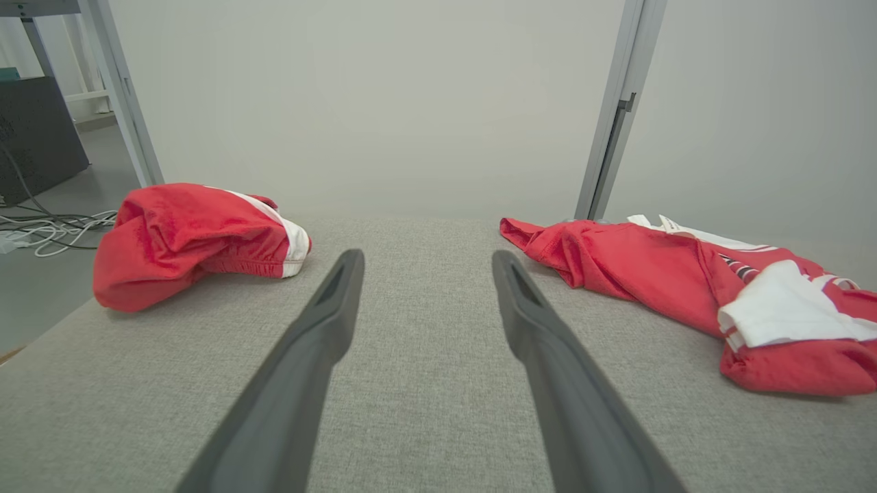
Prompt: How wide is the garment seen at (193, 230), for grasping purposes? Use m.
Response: about 0.08 m

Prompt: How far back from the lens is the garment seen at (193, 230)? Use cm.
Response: about 25 cm

